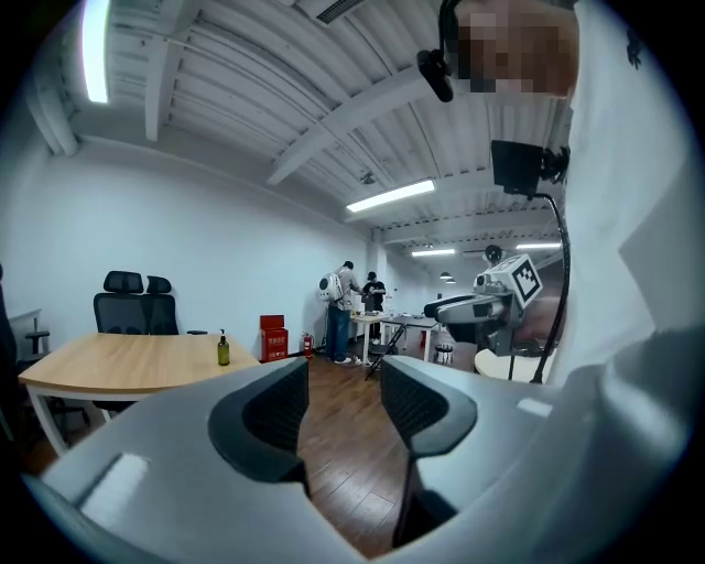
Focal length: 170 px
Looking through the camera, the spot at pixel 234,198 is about 54.9 inches away.
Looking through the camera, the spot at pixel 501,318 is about 7.6 inches away.
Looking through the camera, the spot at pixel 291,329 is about 77.9 inches away.
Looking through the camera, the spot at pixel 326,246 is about 94.6 inches away.
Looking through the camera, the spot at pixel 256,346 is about 64.0 inches away.
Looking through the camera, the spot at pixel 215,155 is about 45.2 inches away.
